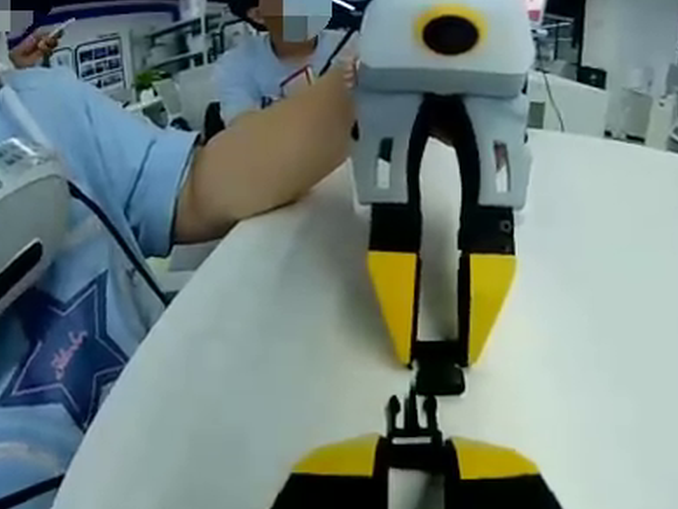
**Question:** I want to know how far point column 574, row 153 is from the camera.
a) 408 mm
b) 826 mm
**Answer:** a

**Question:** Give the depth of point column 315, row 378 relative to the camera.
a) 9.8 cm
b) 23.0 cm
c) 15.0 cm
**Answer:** c

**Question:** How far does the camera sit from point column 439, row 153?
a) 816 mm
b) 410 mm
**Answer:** b

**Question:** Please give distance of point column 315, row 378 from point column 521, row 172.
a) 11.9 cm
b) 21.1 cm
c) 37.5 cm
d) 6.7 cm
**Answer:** a

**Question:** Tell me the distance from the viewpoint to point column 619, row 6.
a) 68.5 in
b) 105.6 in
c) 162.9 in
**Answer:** b

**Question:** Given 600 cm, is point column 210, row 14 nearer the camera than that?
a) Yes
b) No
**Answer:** a

